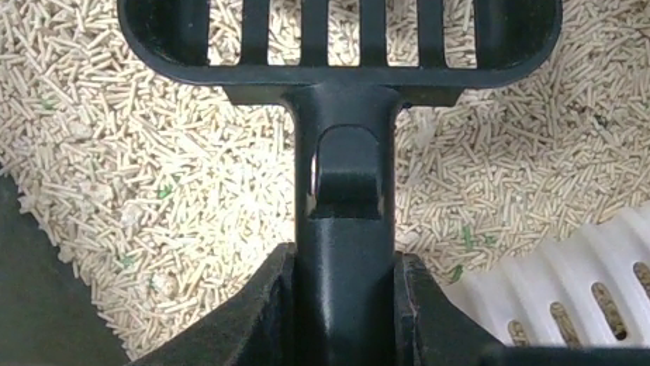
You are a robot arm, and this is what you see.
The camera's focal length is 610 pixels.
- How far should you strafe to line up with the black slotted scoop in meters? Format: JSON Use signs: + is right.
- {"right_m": -0.002}
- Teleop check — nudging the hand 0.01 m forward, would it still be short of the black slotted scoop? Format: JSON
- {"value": true}
